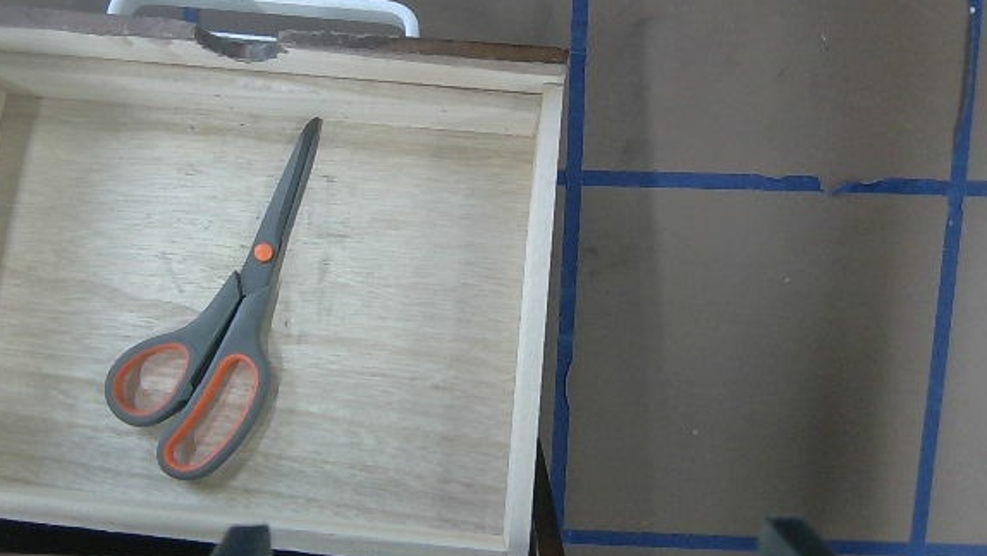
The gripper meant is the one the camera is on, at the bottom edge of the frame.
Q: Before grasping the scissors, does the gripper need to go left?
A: Yep
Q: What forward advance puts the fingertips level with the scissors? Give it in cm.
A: 25.1
